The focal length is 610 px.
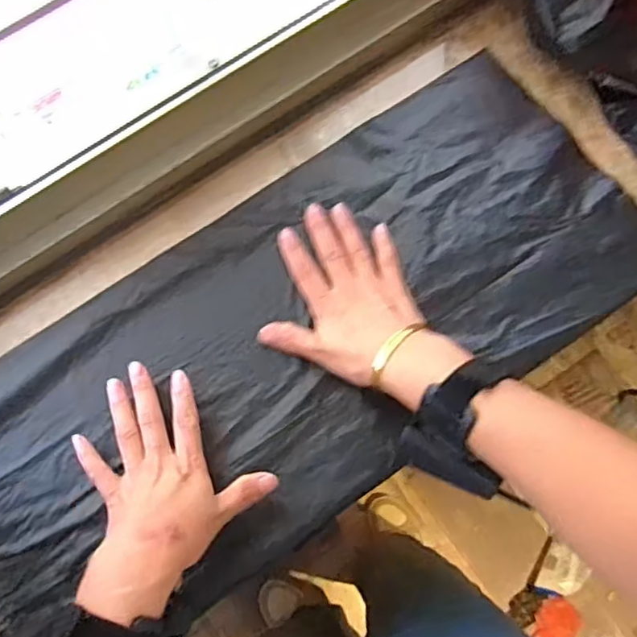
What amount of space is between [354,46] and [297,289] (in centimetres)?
23.2

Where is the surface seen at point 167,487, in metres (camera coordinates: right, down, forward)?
(-0.097, 0.108, 0.374)

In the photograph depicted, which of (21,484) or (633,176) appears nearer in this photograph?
(21,484)

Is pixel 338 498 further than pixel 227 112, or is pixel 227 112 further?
pixel 227 112

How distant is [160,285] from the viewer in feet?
1.56

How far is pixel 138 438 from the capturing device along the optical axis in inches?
16.17

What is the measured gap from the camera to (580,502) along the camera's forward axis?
1.053ft

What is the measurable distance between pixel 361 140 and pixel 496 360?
0.21 metres

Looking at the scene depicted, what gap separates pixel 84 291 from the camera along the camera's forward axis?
0.48 metres

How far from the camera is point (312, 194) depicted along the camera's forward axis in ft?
1.67

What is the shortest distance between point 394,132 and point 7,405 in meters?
0.38

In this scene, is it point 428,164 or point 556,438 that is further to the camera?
point 428,164

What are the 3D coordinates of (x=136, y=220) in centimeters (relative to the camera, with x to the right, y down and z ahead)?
(-15.2, -7.9, 50.2)

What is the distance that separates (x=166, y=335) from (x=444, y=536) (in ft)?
3.17

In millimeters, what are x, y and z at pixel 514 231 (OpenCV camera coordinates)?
(149, -65, 507)

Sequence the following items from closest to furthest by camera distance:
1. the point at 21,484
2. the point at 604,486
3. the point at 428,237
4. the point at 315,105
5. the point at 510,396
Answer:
the point at 604,486
the point at 510,396
the point at 21,484
the point at 428,237
the point at 315,105

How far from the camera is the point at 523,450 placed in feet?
1.13

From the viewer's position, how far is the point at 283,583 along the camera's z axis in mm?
1179

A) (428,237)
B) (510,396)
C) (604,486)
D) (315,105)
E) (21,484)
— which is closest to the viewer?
(604,486)

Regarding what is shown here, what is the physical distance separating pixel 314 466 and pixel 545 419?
168 mm

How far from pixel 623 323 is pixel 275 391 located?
1183 millimetres

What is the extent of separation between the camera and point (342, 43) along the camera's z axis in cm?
56.5

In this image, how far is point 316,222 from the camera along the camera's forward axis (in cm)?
49.5
